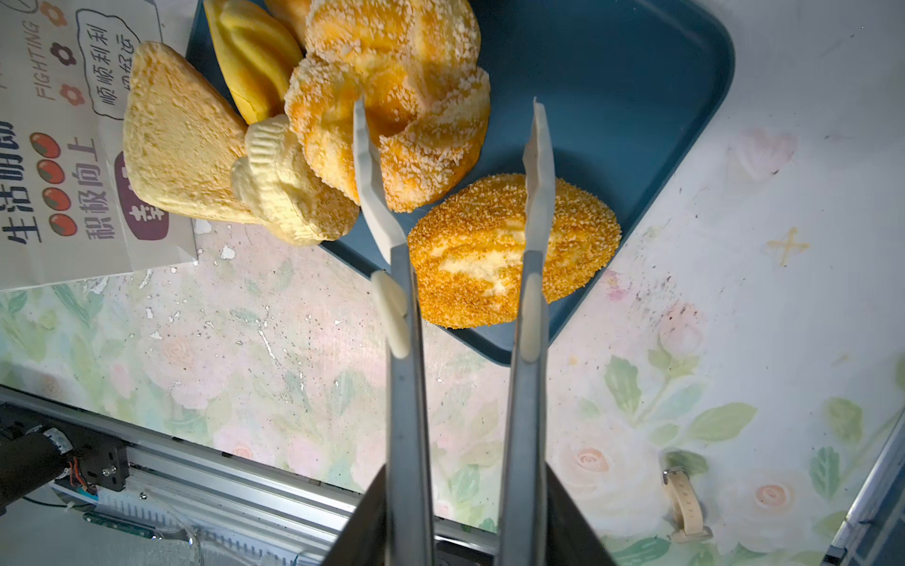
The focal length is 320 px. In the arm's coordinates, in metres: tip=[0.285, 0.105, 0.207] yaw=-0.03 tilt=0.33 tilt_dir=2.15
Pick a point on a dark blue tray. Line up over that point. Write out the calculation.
Dark blue tray: at (623, 65)
Spot straight below the gripper: (495, 324)
Offset right in the picture ~ 0.084 m
Offset up in the picture ~ 0.172 m
Picture right, in the arm's axes = (cos(yaw), sin(yaw)) = (cos(-0.03), sin(-0.03)) = (1.000, -0.030)
Picture up, in the arm's axes = (-sin(yaw), cos(yaw)) = (0.030, 1.000)
Move = offset right * picture right + offset up * picture up = 0.084 * (1.000, -0.030) + 0.172 * (0.030, 1.000) = (0.089, 0.169) m
Target = tip + move = (0.285, 0.105) + (0.089, 0.169) = (0.374, 0.274) m
Distance to move = sqrt(0.089**2 + 0.169**2) = 0.191 m
Lined up before the move (within 0.02 m)? 0.191 >= 0.02, so no
